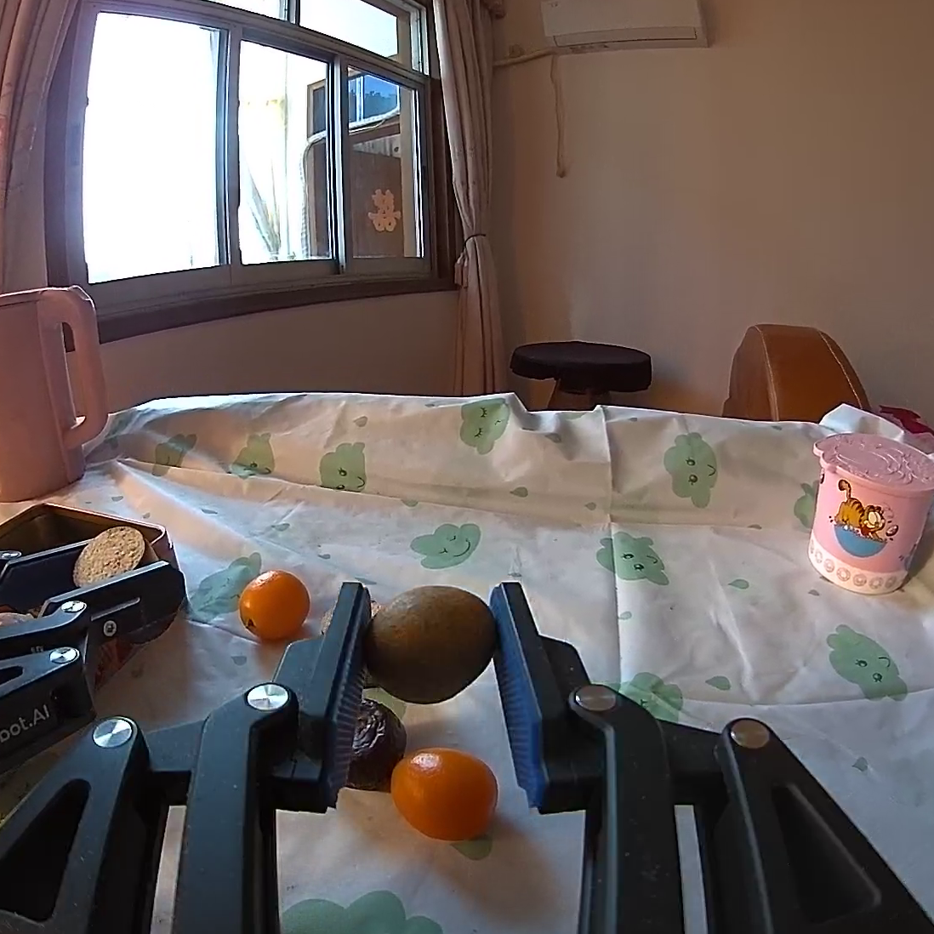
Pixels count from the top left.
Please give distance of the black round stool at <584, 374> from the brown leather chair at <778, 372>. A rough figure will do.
95 centimeters
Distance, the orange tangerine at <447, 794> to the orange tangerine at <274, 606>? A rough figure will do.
14 centimeters
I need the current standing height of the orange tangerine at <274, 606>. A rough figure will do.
3 centimeters
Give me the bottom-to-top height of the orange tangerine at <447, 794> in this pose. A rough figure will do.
3 centimeters
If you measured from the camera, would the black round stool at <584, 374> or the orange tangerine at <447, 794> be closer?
The orange tangerine
